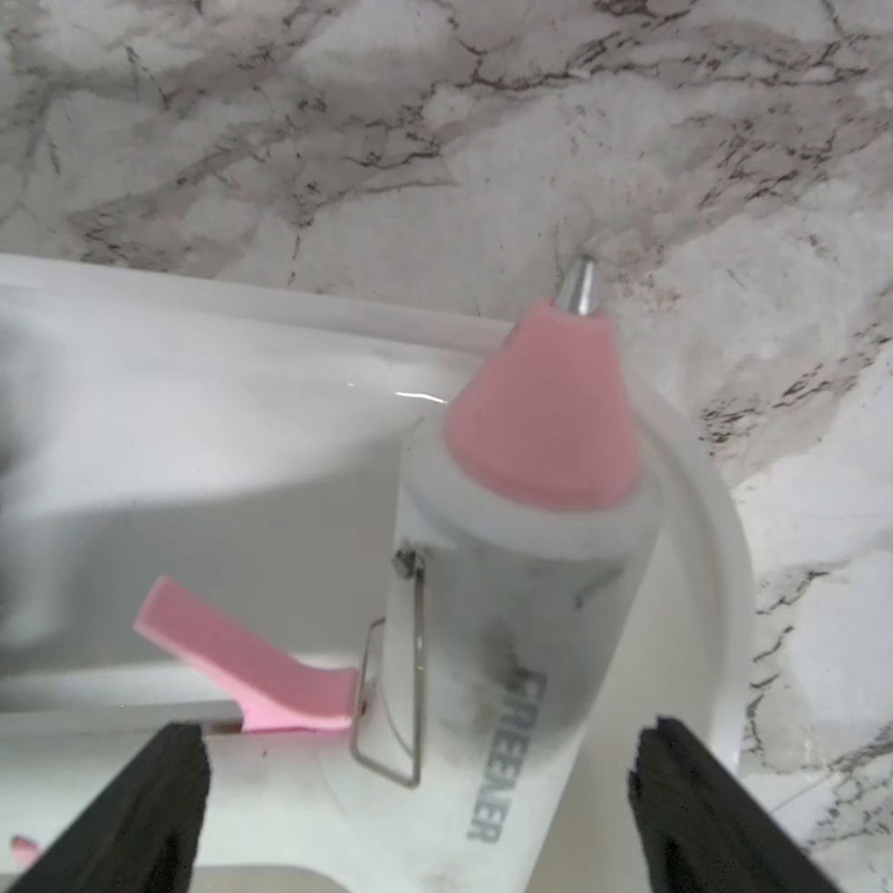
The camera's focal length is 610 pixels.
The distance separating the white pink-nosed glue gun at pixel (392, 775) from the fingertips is 2.0 cm.
